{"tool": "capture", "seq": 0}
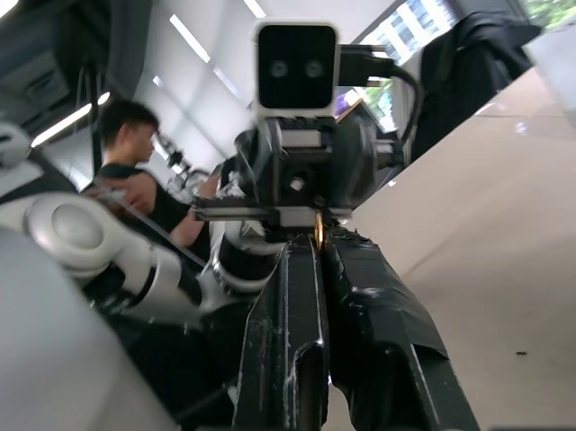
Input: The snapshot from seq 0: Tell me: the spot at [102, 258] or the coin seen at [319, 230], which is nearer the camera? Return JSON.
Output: {"estimate": "coin seen at [319, 230]"}
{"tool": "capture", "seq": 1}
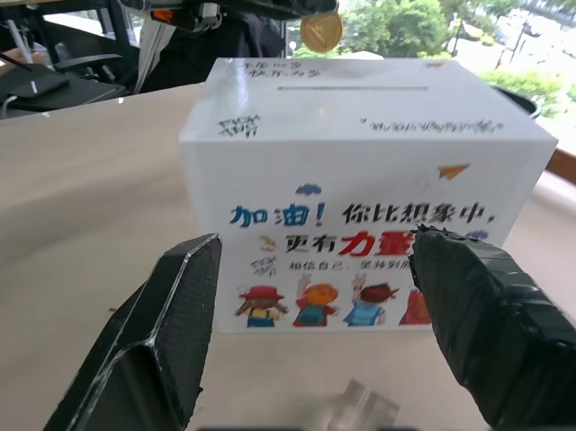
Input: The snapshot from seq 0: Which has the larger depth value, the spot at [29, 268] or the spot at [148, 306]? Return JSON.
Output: {"estimate": "spot at [148, 306]"}
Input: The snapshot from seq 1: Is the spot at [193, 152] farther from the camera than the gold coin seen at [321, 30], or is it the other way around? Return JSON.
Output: {"estimate": "gold coin seen at [321, 30]"}
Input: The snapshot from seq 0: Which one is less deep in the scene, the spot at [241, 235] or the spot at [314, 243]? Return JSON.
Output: {"estimate": "spot at [314, 243]"}
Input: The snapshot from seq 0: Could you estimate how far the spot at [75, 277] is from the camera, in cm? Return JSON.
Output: {"estimate_cm": 28.7}
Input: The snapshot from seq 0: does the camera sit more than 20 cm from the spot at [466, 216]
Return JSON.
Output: {"estimate": true}
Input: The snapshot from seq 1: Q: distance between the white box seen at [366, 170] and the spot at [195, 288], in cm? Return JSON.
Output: {"estimate_cm": 10.6}
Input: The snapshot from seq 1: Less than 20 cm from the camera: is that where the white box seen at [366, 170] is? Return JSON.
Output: {"estimate": true}
